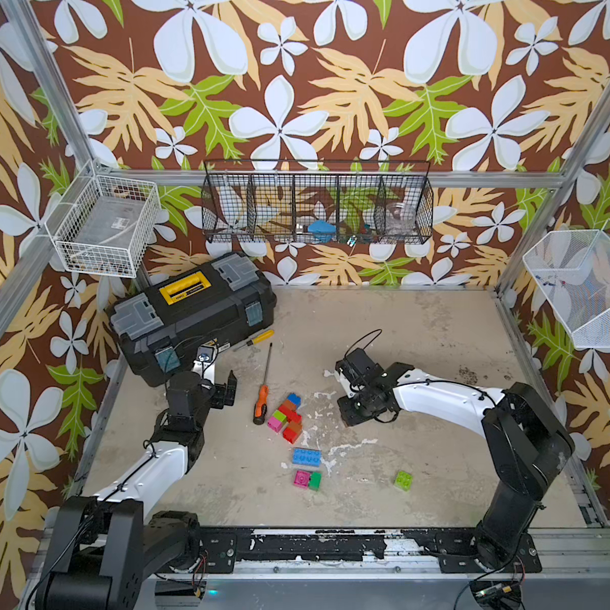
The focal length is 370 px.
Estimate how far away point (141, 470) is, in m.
0.53
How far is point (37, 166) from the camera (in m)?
0.77
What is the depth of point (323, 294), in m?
1.23
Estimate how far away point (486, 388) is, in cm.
54.2
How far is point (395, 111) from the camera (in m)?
0.84
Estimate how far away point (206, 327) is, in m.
0.94
